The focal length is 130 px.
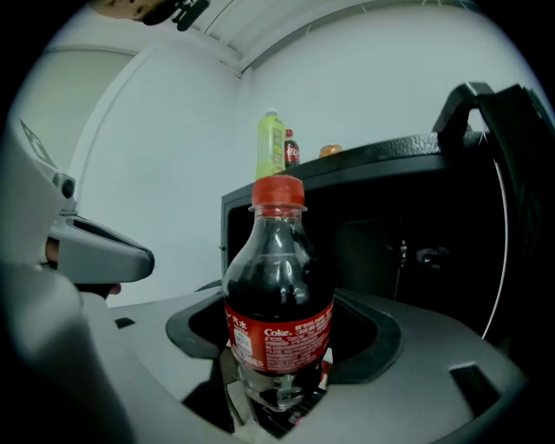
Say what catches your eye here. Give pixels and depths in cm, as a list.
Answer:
- cola bottle (280, 295): 5.9 cm

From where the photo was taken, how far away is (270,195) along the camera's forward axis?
0.077 m

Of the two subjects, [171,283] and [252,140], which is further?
[252,140]

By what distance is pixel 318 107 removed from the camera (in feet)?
1.716

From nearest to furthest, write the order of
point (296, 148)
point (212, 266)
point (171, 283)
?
1. point (296, 148)
2. point (171, 283)
3. point (212, 266)

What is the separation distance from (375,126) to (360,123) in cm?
6.2

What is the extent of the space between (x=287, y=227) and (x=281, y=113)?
90.2 centimetres

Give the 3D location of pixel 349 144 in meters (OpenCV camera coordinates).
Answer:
(0.280, -0.305, 0.439)

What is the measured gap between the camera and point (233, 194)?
0.774 ft

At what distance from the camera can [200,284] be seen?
2.341ft

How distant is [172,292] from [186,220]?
1.435ft

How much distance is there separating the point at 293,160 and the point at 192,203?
67.1 centimetres

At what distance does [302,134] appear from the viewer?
58.3cm

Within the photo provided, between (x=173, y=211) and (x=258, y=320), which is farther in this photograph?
(x=173, y=211)

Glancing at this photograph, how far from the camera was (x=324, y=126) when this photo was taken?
1.660 ft

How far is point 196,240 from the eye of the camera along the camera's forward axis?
717 millimetres

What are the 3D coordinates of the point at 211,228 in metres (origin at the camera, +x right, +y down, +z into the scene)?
(-0.437, 0.046, 0.788)

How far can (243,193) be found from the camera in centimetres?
21.4
